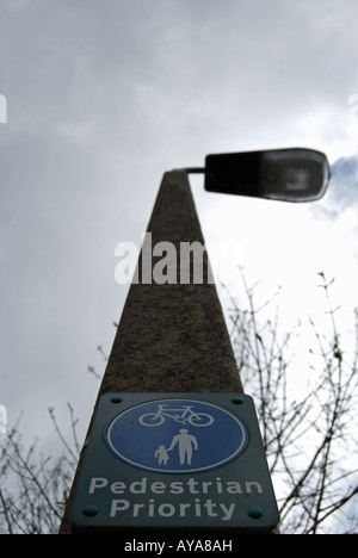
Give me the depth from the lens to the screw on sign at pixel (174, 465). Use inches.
roughly 28.6 inches
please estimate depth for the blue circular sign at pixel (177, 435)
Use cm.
roughly 75.9 centimetres
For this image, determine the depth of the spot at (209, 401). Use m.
roughly 0.818 metres
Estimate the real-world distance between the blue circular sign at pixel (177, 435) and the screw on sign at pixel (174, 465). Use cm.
roughly 4.1 centimetres
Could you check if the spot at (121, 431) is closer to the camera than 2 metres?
yep
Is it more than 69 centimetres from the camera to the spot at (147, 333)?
yep
